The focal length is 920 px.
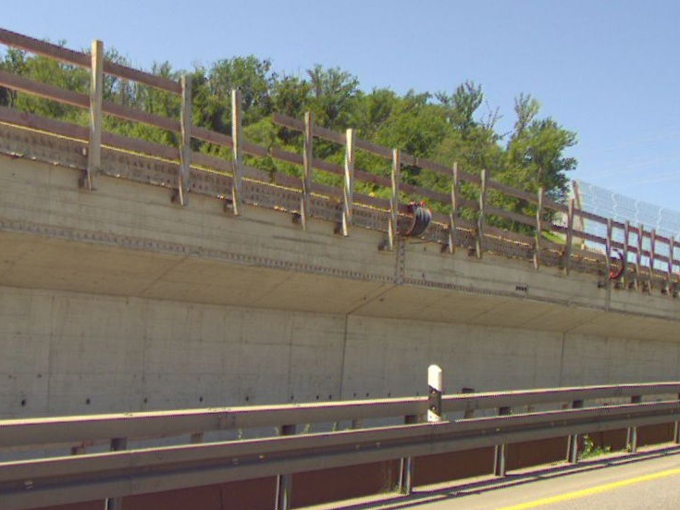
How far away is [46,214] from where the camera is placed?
34.6 ft

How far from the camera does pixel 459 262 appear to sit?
18.7 meters

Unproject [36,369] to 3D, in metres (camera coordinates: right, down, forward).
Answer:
(-3.96, 1.43, 11.57)

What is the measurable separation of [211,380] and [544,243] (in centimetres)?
969

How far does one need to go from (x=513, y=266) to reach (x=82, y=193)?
11704 millimetres

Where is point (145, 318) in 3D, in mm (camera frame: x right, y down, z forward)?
(-2815, 880, 13219)

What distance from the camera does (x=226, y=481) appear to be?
25.6ft

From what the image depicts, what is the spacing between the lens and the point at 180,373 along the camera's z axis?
13.8m

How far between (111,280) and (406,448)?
520 cm

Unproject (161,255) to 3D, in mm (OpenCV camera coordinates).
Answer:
(-2400, -5, 12331)

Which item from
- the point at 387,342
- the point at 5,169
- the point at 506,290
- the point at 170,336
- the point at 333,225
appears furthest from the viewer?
the point at 506,290

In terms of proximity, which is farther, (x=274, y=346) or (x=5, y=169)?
(x=274, y=346)

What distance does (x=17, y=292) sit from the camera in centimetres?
1134

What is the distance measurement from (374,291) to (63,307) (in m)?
6.52

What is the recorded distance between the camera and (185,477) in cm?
663

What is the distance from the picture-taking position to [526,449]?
1310cm

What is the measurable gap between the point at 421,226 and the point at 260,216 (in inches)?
156

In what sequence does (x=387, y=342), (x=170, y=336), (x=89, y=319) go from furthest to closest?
(x=387, y=342), (x=170, y=336), (x=89, y=319)

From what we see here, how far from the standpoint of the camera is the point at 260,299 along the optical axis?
15162 mm

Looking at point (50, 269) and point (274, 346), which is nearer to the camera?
point (50, 269)

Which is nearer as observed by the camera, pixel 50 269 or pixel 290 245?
pixel 50 269

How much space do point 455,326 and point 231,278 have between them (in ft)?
26.5

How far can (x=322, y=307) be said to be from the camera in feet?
54.7
